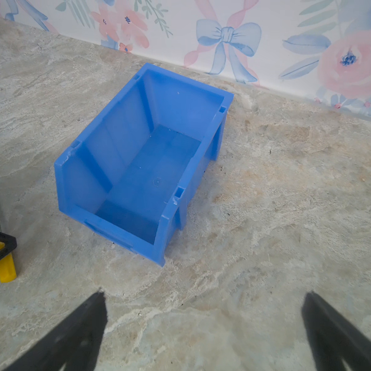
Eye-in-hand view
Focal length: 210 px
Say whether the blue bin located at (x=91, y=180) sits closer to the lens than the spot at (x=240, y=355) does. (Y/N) N.
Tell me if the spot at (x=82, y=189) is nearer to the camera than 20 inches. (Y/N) Y.
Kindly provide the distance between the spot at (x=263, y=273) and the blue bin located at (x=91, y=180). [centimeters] 28.2 centimeters.
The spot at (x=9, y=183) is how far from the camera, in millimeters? 388 millimeters.
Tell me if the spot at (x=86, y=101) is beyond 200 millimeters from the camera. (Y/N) Y.
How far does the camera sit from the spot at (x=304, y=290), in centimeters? 28.2 centimeters.
